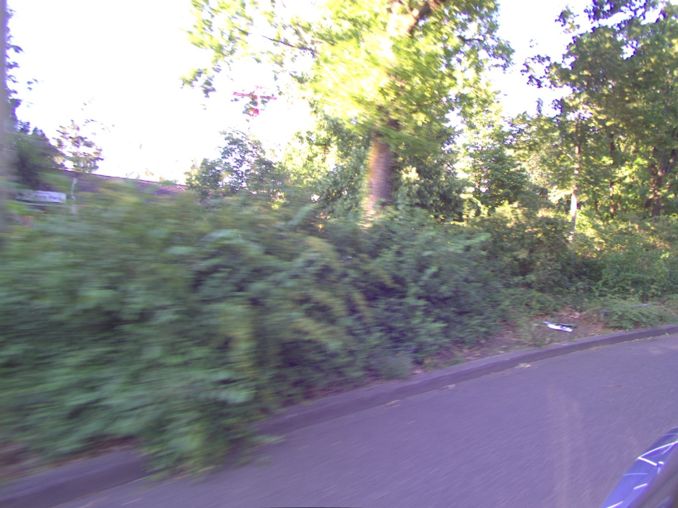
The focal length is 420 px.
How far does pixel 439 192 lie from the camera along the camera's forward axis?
2201 centimetres

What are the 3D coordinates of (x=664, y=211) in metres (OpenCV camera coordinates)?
(11.13, -1.40, 15.16)

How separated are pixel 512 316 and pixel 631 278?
5.14 meters

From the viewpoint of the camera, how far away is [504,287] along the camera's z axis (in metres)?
7.65

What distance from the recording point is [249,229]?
5033mm

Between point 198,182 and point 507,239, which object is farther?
point 198,182

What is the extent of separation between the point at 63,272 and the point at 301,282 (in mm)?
1986

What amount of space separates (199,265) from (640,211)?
15.9m

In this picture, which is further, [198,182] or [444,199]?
[198,182]

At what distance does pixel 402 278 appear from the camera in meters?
5.63

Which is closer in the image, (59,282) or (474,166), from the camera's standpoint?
(59,282)

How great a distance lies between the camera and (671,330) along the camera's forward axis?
27.5ft

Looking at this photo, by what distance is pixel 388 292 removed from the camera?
5.42 meters

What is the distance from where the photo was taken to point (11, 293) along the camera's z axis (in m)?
3.34

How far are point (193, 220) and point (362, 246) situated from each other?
2.36 meters

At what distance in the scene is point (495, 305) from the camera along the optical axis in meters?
7.17

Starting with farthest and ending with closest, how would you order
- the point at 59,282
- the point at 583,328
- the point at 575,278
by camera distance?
1. the point at 575,278
2. the point at 583,328
3. the point at 59,282

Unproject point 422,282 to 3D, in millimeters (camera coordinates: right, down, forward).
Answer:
(1034, 341, 5344)

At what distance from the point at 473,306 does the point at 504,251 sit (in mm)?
3078

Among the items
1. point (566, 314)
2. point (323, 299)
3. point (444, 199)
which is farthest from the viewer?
point (444, 199)

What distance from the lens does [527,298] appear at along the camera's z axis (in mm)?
8146

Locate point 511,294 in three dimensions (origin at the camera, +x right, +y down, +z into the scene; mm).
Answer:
(3142, 704, 7935)

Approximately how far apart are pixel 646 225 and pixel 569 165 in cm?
472
